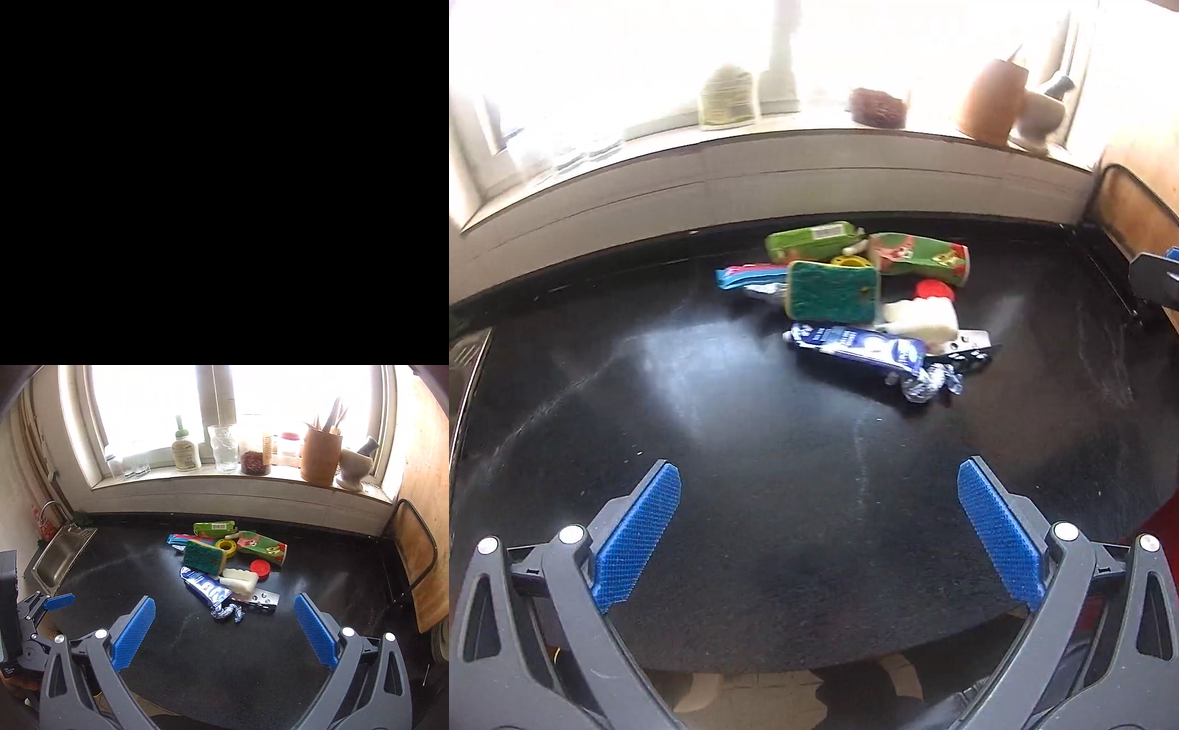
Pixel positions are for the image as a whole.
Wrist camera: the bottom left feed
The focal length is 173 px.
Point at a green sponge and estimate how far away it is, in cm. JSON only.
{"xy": [204, 556], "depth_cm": 39.8}
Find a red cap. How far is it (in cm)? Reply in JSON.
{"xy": [260, 567], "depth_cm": 40.4}
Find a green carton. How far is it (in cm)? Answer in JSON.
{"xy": [214, 528], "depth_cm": 46.4}
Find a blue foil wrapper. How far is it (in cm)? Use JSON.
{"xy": [206, 585], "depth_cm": 36.7}
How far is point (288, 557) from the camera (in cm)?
43.7
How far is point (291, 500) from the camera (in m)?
0.416
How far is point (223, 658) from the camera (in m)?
0.288
